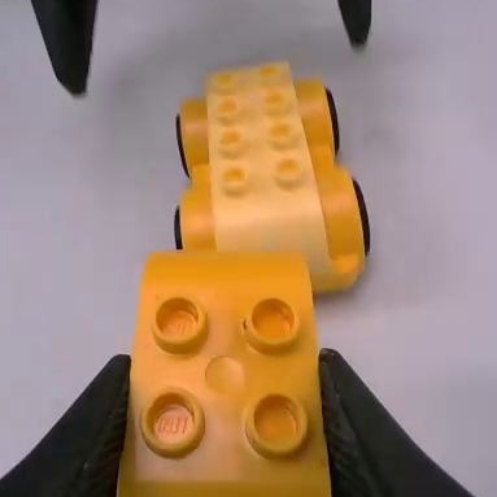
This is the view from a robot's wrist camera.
1. Needed: the hand-frame displacement taking the fingertips to the studded orange block located at (226, 374). (Unit: cm)
0.0 to the right, 1.1 up and 0.9 back
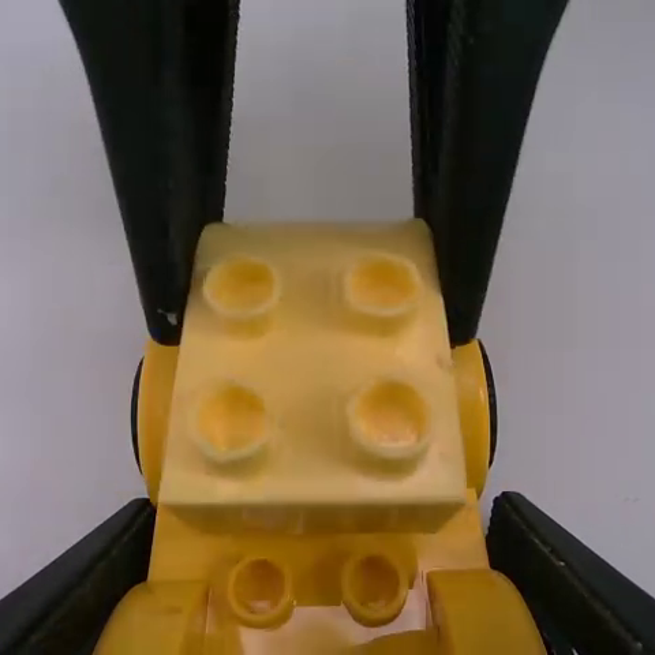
2. Needed: the hand-frame displacement taking the fingertips to the studs. (Unit: cm)
0.7 to the right, 3.6 up and 1.8 back
